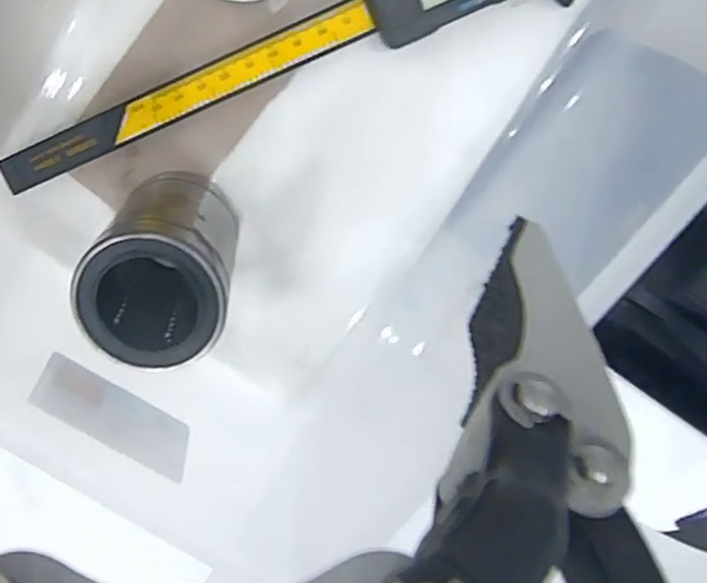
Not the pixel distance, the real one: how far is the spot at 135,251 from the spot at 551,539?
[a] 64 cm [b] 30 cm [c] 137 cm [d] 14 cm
d
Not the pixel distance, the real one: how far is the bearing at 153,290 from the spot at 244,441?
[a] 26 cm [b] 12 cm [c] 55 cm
b
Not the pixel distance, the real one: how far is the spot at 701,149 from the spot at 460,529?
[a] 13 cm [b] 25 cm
a
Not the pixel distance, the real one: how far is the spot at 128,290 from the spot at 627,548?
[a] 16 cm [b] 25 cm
a
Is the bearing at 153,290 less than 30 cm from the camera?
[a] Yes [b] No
a
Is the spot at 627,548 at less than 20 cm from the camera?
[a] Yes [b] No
a
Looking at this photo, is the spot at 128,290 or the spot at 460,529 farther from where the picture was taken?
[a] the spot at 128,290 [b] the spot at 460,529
a
